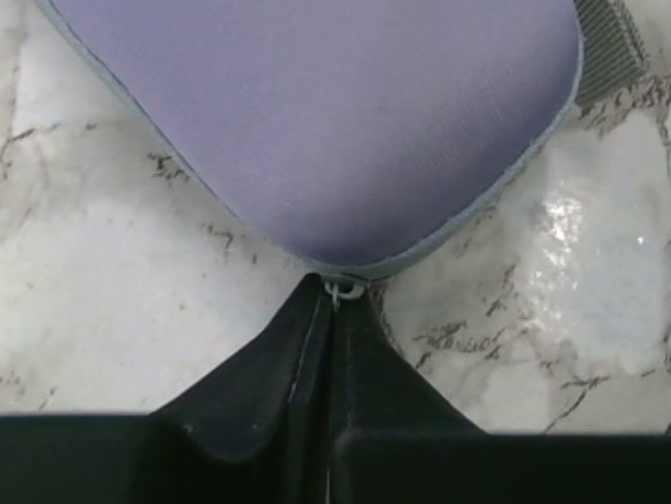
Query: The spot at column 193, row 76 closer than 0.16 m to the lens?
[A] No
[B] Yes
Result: [B]
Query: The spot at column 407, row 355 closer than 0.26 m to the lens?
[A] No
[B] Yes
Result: [B]
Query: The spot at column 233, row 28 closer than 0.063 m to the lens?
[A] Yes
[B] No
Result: [B]
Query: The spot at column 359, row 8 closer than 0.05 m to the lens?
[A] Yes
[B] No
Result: [B]
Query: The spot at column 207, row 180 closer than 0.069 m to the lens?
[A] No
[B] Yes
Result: [A]
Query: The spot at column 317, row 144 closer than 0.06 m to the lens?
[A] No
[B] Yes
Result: [A]
